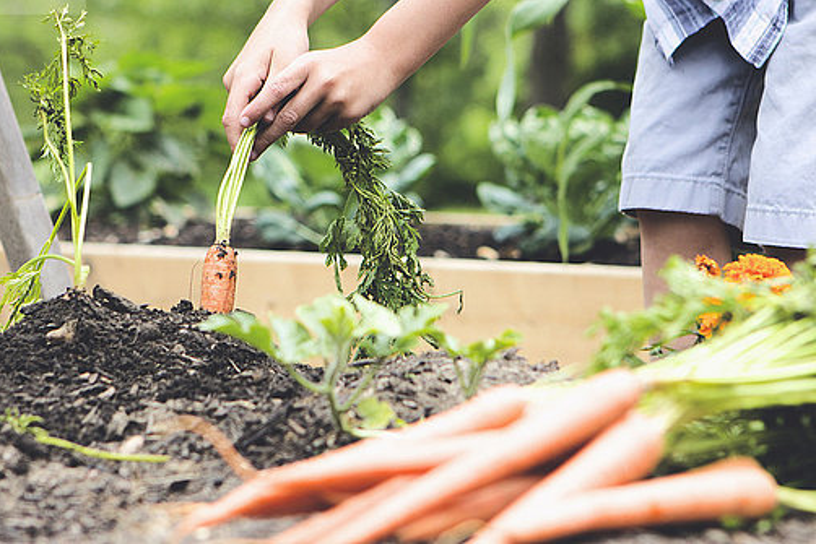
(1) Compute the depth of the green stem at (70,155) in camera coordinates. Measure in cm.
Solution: 96.9cm.
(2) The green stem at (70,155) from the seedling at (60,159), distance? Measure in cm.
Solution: 1.9cm.
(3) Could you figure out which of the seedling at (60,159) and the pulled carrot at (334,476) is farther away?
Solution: The seedling.
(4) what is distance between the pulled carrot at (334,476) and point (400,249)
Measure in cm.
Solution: 33.1cm.
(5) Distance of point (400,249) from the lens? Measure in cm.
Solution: 104.3cm.
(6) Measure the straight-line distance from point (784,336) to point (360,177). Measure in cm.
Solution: 35.7cm.
